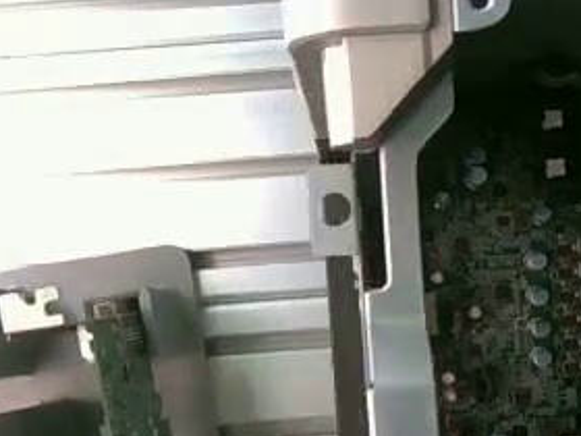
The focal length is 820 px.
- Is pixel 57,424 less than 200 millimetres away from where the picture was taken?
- No
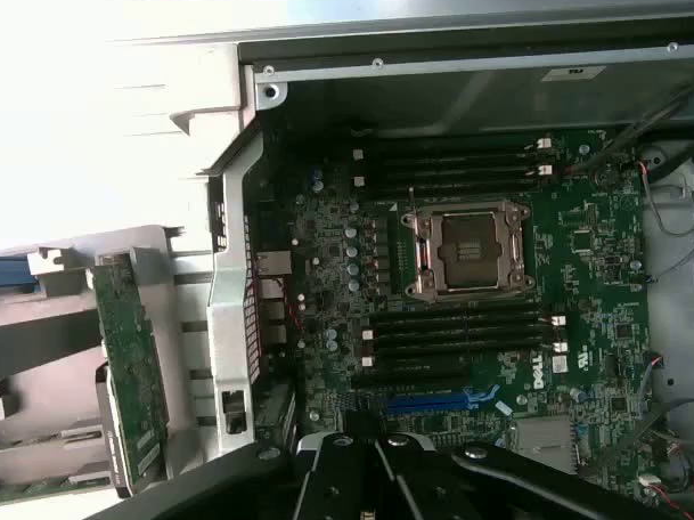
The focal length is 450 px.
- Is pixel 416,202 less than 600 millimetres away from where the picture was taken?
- Yes
